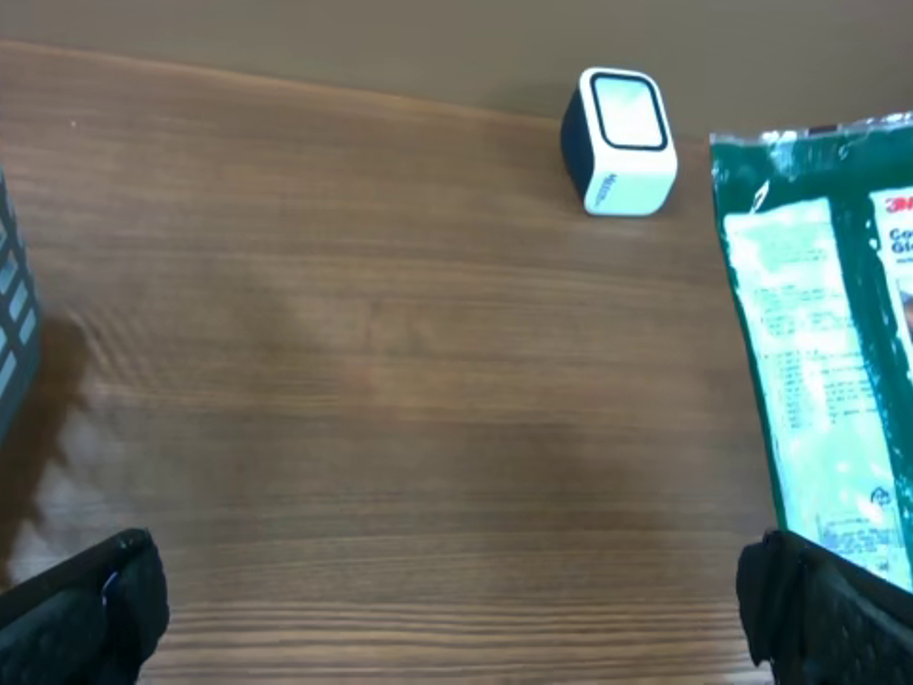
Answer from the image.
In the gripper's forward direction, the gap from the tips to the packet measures 7.9 in.
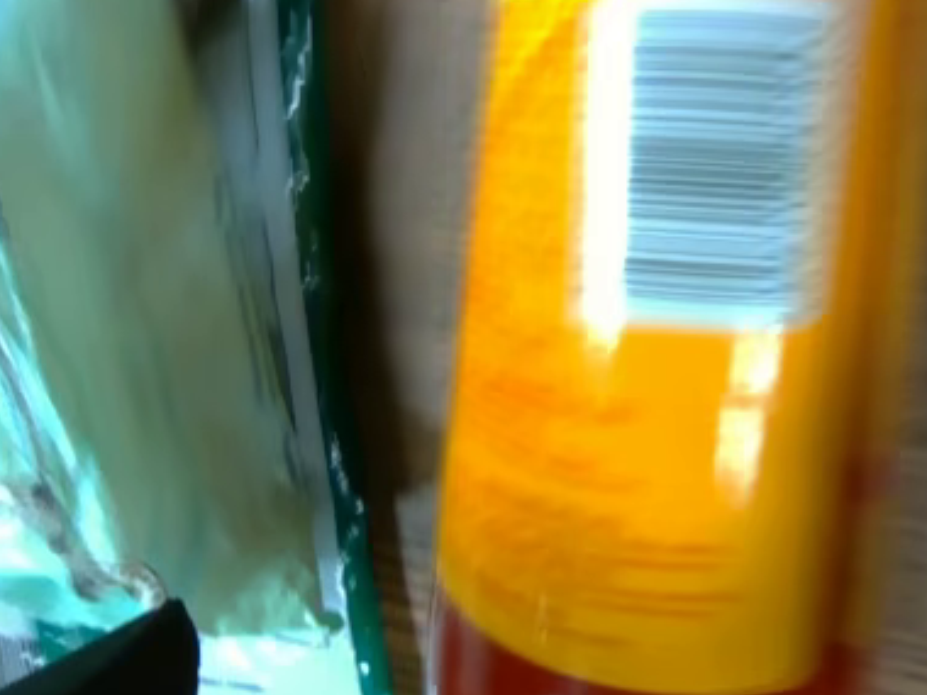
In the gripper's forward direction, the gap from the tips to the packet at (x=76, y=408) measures 0.9 in.
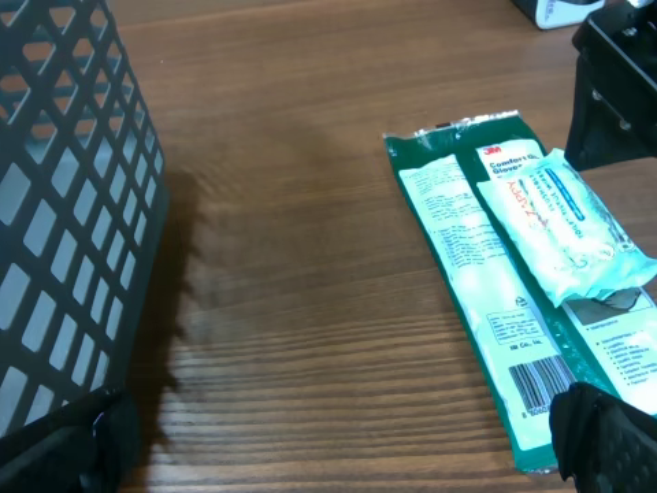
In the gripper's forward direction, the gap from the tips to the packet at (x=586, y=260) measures 7.5 in.
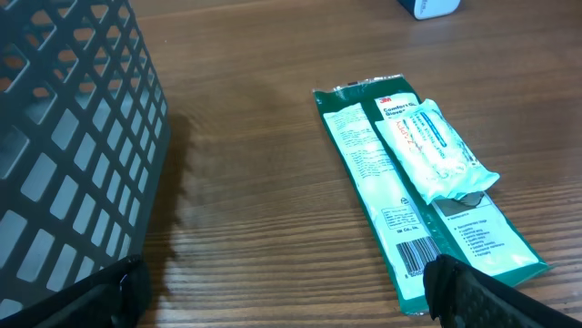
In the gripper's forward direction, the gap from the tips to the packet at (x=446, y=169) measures 7.6 in.
